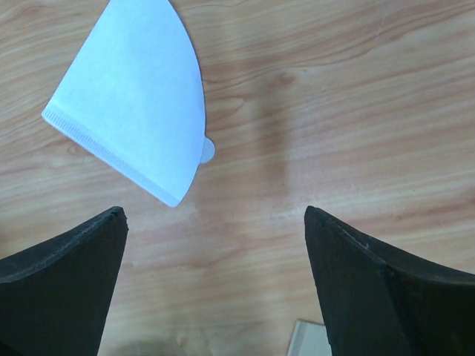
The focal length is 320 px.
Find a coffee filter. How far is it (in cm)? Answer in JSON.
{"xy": [134, 96], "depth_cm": 21.6}
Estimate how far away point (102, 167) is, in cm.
23.2
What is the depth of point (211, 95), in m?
0.214
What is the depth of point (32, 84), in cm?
21.9
